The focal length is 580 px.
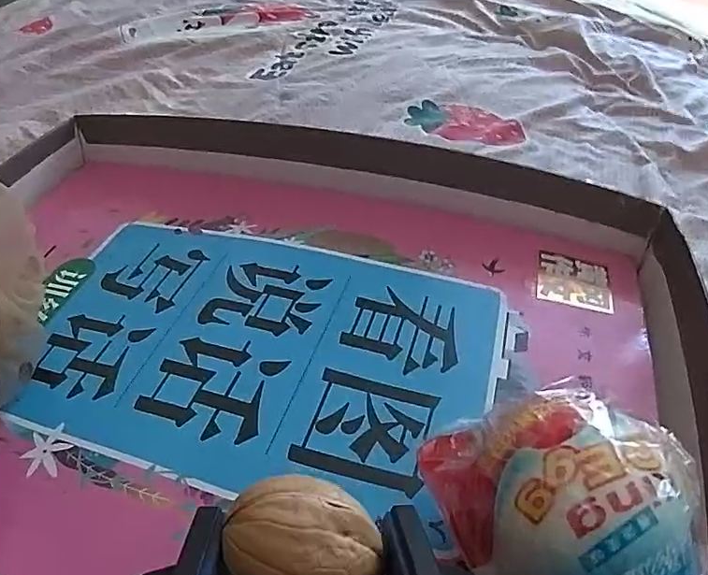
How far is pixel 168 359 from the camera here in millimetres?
179

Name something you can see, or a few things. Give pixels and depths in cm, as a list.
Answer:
- walnut (302, 550): 9.5 cm
- tray (704, 321): 17.1 cm
- snack packet (587, 526): 9.0 cm

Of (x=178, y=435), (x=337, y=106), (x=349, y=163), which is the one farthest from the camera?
(x=337, y=106)

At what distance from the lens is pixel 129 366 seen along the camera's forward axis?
0.176 m

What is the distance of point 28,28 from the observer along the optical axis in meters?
0.497

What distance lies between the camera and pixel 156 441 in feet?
0.503

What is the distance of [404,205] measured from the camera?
0.258 m

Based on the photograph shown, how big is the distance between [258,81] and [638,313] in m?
0.289

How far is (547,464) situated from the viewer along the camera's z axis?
0.101 m

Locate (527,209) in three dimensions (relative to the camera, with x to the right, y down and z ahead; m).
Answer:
(0.077, -0.036, 0.247)

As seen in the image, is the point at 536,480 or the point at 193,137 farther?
the point at 193,137

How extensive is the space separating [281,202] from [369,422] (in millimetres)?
127

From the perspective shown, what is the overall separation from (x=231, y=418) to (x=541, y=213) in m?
0.163

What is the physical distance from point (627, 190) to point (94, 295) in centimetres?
28.5

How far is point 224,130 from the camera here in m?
0.269

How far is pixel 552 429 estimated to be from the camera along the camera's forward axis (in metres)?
0.107

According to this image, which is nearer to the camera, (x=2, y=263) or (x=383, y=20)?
(x=2, y=263)

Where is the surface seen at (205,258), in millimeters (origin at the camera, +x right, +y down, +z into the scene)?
(-59, -12, 224)
